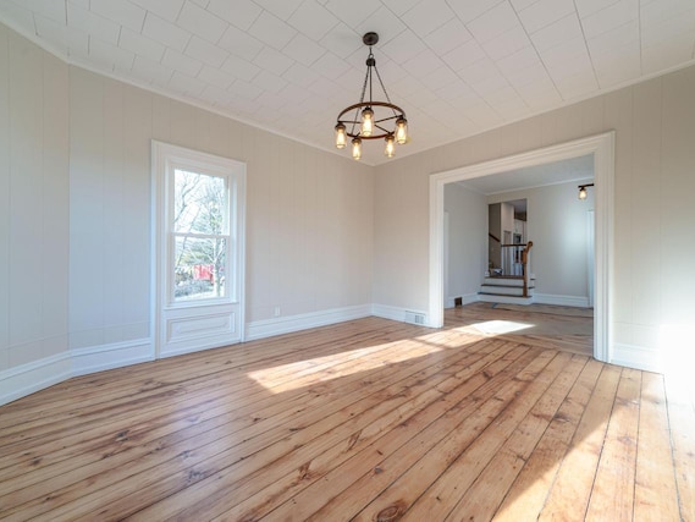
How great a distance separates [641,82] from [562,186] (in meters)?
4.96

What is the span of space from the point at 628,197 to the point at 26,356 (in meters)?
6.09

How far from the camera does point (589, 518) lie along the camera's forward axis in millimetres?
1362

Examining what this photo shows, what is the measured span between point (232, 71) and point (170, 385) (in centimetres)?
319

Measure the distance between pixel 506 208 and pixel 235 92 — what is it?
9.91 metres

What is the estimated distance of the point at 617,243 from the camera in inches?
133

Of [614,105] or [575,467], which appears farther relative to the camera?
[614,105]

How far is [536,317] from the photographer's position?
19.8ft

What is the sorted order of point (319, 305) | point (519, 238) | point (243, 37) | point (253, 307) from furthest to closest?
point (519, 238)
point (319, 305)
point (253, 307)
point (243, 37)

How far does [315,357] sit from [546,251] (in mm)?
7206

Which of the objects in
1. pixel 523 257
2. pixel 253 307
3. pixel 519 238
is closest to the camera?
pixel 253 307

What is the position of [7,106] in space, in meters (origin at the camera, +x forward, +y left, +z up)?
(2.50, 2.82, 1.28)

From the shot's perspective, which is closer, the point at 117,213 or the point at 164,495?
the point at 164,495

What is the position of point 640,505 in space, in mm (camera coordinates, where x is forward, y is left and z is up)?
(1439, -1395, -1162)

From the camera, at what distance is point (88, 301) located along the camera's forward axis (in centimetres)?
308

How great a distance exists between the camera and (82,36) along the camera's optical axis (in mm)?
2675

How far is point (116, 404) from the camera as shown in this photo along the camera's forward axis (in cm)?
245

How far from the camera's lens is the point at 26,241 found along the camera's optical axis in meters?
2.62

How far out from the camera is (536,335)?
181 inches

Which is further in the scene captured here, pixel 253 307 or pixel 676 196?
pixel 253 307

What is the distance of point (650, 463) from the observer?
174 cm

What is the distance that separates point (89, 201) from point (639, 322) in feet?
19.4

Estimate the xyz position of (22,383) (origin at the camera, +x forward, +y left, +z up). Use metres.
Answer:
(2.56, 2.76, -1.04)
